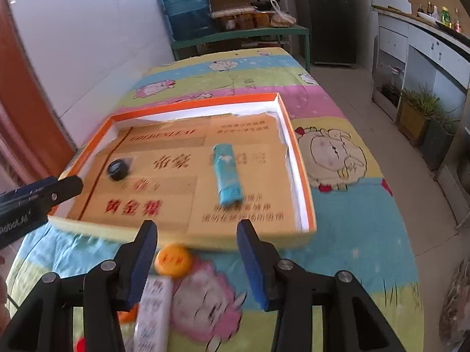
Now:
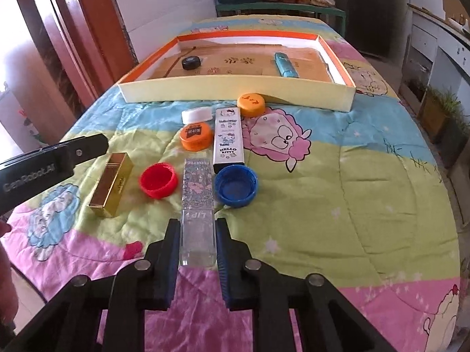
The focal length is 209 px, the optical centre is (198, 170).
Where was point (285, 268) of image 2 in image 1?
out of view
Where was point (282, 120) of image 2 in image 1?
[210, 282]
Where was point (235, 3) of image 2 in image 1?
[191, 38]
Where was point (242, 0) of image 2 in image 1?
[198, 34]
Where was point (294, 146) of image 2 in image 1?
[220, 321]
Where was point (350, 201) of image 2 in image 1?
out of view
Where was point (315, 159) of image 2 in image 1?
[243, 338]
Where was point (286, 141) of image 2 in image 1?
[212, 314]
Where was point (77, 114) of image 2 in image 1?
hidden
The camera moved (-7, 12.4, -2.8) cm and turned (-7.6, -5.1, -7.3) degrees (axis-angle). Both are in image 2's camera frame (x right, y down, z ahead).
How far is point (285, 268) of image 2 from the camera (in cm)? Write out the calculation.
Match in image 1: out of view, so can't triangulate
Depth by eye ≈ 11.1 cm
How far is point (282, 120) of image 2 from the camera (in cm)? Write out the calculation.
Match in image 1: (210, 282)
Lens distortion: too large to triangulate
Depth by eye ≈ 19.3 cm
